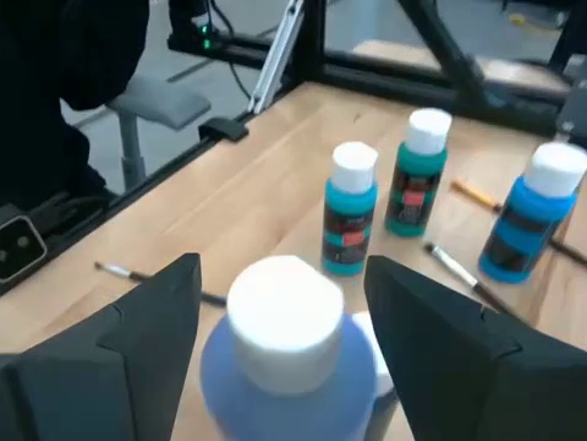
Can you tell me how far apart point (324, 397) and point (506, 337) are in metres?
0.050

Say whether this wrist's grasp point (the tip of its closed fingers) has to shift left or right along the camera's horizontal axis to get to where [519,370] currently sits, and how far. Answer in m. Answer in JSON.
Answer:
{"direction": "right", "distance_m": 0.032}

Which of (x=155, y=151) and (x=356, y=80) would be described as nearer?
(x=356, y=80)

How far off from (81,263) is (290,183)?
0.204 meters

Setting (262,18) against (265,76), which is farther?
(262,18)

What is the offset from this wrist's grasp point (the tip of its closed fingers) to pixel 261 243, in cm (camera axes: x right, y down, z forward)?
(-2.7, 0.0, 22.3)

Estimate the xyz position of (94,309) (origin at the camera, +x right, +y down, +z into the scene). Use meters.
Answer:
(-0.149, 0.067, 0.283)

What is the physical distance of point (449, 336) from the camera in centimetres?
7.2

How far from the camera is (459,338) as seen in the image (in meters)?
0.069

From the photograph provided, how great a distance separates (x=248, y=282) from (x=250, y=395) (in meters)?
0.029

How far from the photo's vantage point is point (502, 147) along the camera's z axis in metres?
0.430

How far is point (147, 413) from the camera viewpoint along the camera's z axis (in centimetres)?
6.4

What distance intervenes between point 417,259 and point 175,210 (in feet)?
0.706

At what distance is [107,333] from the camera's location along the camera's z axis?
5.9cm

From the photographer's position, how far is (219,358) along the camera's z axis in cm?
10.8

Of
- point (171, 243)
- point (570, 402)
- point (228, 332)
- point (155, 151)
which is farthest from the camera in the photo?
point (155, 151)

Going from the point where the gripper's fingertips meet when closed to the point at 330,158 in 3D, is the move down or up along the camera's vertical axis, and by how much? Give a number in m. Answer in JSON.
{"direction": "up", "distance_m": 0.084}

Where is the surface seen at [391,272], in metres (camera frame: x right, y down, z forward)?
(0.022, 0.012, 0.093)

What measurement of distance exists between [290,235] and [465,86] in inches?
10.88

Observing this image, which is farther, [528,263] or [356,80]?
[356,80]

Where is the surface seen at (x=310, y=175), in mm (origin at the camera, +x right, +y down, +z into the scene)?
(15, -44, 400)

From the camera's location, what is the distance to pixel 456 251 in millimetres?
325

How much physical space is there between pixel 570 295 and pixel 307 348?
0.282m

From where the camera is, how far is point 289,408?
9.8 cm

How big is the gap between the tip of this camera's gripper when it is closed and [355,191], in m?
0.155

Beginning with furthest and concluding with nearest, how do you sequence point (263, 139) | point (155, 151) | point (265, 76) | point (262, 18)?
1. point (262, 18)
2. point (155, 151)
3. point (265, 76)
4. point (263, 139)

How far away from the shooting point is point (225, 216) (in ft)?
1.174
